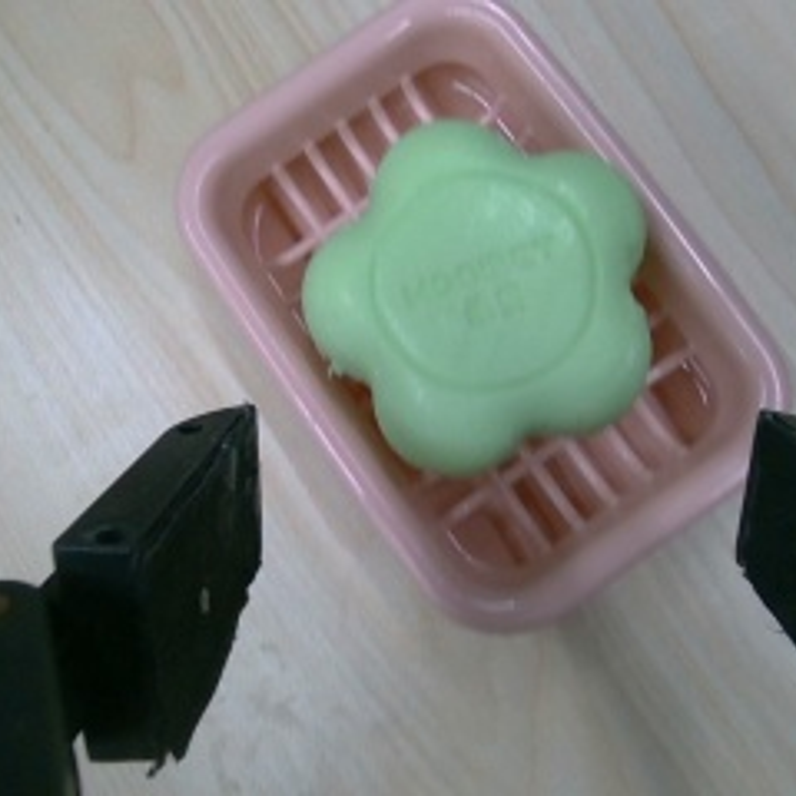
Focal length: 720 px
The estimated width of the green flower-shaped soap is 6 centimetres.
